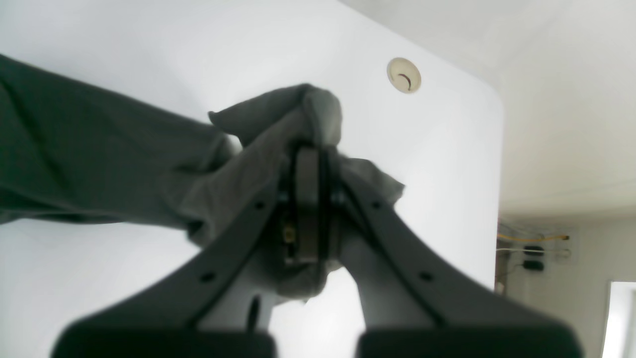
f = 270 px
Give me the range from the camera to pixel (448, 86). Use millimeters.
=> 496 mm
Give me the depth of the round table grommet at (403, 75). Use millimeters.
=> 466 mm
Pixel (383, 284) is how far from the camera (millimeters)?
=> 67 mm
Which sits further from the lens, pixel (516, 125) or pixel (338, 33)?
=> pixel (516, 125)
